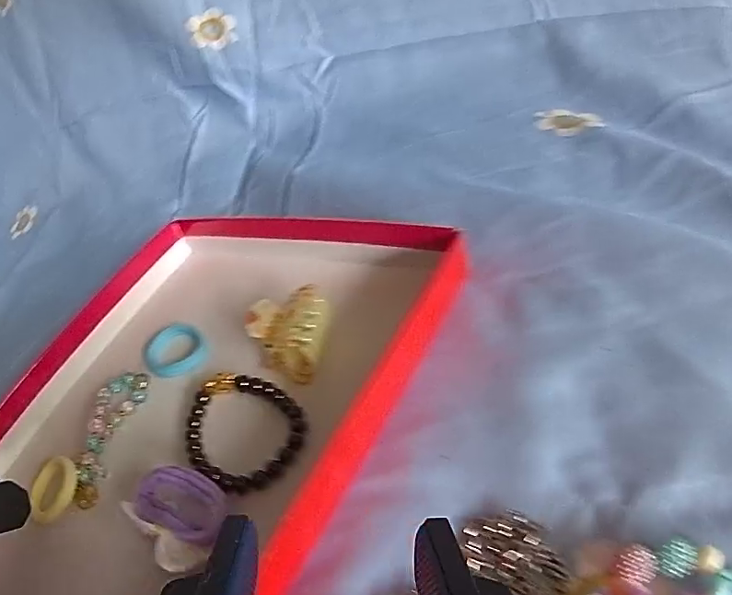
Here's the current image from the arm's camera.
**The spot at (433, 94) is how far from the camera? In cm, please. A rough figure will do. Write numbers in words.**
forty-three centimetres

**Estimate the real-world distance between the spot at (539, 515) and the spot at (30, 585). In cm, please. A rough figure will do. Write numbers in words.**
twenty-three centimetres

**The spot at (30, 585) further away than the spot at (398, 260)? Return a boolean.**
false

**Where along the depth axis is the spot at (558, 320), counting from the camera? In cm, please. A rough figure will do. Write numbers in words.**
twenty-four centimetres

